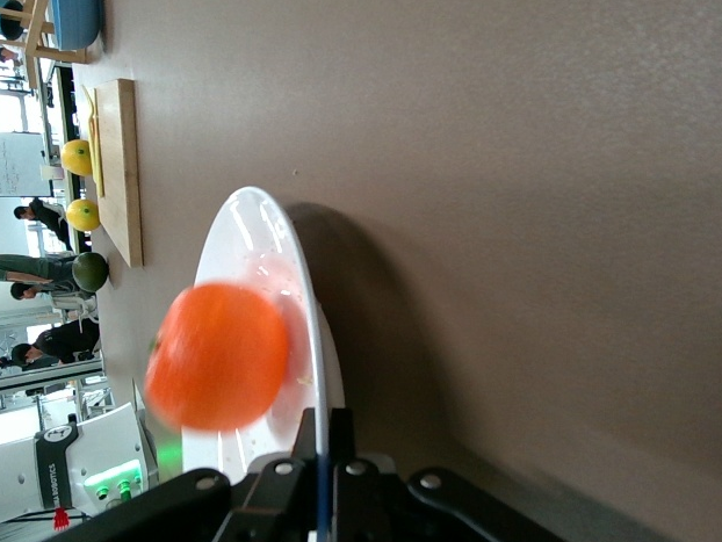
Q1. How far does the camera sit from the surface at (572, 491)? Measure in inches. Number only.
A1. 4.7

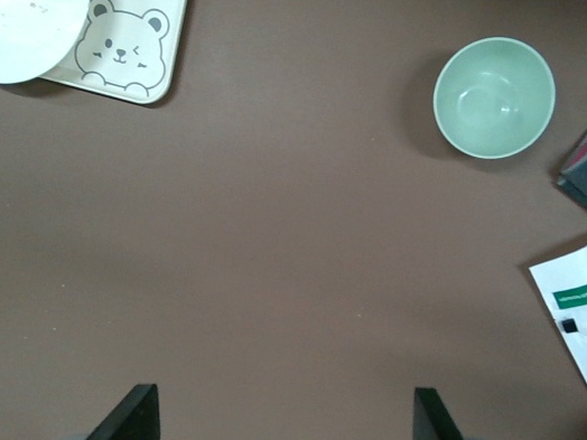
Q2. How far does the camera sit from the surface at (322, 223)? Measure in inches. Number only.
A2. 20.7

